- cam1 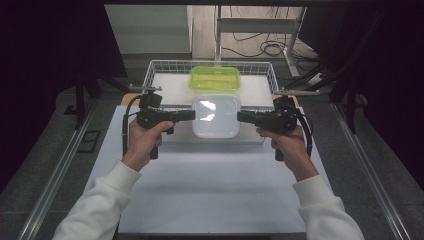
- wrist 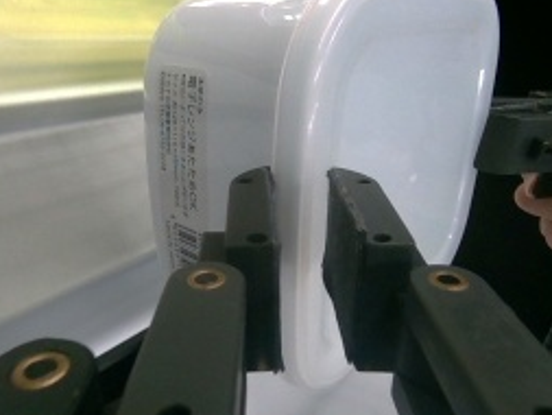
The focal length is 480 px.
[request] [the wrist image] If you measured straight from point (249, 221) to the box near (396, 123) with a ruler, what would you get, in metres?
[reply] Roughly 0.099 m
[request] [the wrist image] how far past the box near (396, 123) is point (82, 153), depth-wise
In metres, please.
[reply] Roughly 0.226 m
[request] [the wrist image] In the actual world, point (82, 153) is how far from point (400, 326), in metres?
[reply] Roughly 0.371 m
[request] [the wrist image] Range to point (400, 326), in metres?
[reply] Roughly 0.082 m
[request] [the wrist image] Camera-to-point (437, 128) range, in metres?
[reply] Roughly 0.186 m
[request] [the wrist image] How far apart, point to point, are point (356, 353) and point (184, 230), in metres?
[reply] Roughly 0.101 m
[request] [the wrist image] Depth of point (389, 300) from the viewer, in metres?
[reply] Roughly 0.082 m
